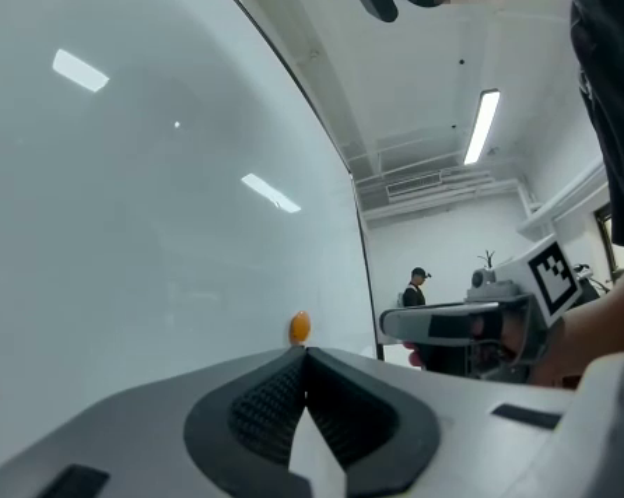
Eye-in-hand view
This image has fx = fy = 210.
From the lens, the spot at pixel 270,300 is about 19.4 cm away.
The spot at pixel 232,204 sits 16.8 cm from the camera.
The spot at pixel 301,130 lies at roughly 35.3 cm from the camera.
Out of the spot at pixel 476,343 and the spot at pixel 493,196, closest to the camera is the spot at pixel 476,343.
The camera sees the spot at pixel 122,295 at a depth of 8.1 cm.
From the viewpoint of this photo, the spot at pixel 476,318 is 15.3 cm away.
